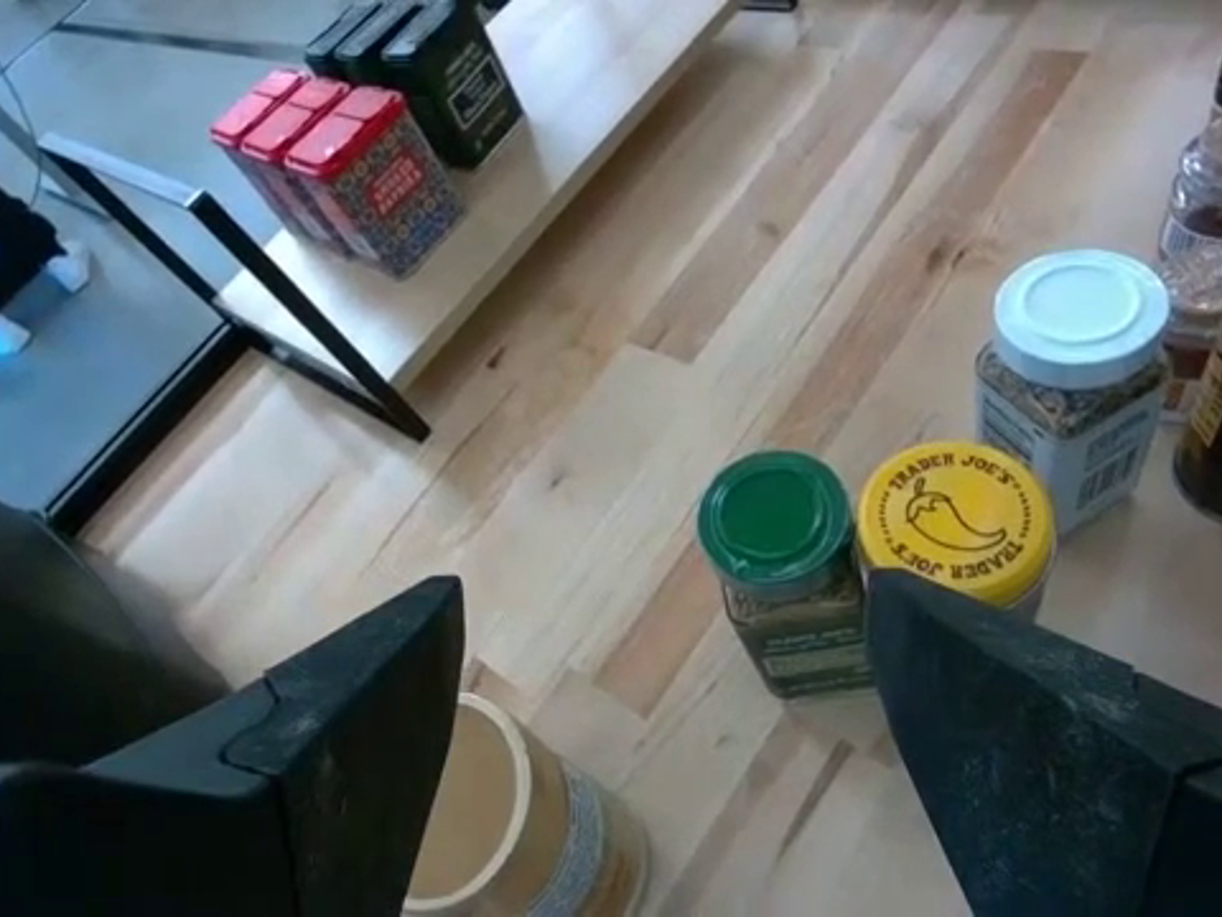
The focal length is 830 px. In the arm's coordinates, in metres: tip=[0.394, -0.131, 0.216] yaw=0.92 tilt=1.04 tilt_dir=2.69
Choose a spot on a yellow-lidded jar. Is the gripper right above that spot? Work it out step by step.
Yellow-lidded jar: pixel (958, 520)
Where the gripper would land: (826, 905)
Error right in the image ≈ 0.059 m
Error up in the image ≈ 0.070 m
Image right, in the arm's axes = (cos(yaw), sin(yaw)) = (cos(0.92), sin(0.92)) = (0.606, 0.796)
Image up, in the arm's axes = (-sin(yaw), cos(yaw)) = (-0.796, 0.606)
Move = error right × image right + error up × image up = 0.059 × (0.606, 0.796) + 0.070 × (-0.796, 0.606) = (-0.020, 0.089) m
Goal = tip + move = (0.394, -0.131) + (-0.020, 0.089) = (0.374, -0.042) m
Length of the move = √((-0.020)² + 0.089²) = 0.091 m
Lined up (within 0.02 m)? 0.091 ≥ 0.02, so no
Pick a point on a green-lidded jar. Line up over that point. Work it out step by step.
Green-lidded jar: pixel (777, 566)
Where the gripper would land: (826, 905)
Error right in the image ≈ 0.010 m, ignoring height (the point only appears left of the landing spot because of the viewpoint)
Error up in the image ≈ 0.068 m
Image right, in the arm's axes = (cos(yaw), sin(yaw)) = (cos(0.92), sin(0.92)) = (0.606, 0.796)
Image up, in the arm's axes = (-sin(yaw), cos(yaw)) = (-0.796, 0.606)
Move = error right × image right + error up × image up = 0.010 × (0.606, 0.796) + 0.068 × (-0.796, 0.606) = (-0.048, 0.049) m
Goal = tip + move = (0.394, -0.131) + (-0.048, 0.049) = (0.346, -0.082) m
Length of the move = √((-0.048)² + 0.049²) = 0.069 m
Lined up already (within 0.02 m)? 0.069 ≥ 0.02, so no
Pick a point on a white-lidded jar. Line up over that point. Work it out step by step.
White-lidded jar: pixel (1075, 360)
Where the gripper would land: (826, 905)
Error right in the image ≈ 0.102 m
Error up in the image ≈ 0.114 m
Image right, in the arm's axes = (cos(yaw), sin(yaw)) = (cos(0.92), sin(0.92)) = (0.606, 0.796)
Image up, in the arm's axes = (-sin(yaw), cos(yaw)) = (-0.796, 0.606)
Move = error right × image right + error up × image up = 0.102 × (0.606, 0.796) + 0.114 × (-0.796, 0.606) = (-0.029, 0.150) m
Goal = tip + move = (0.394, -0.131) + (-0.029, 0.150) = (0.365, 0.019) m
Length of the move = √((-0.029)² + 0.150²) = 0.153 m
Lined up already (within 0.02 m)? 0.153 ≥ 0.02, so no
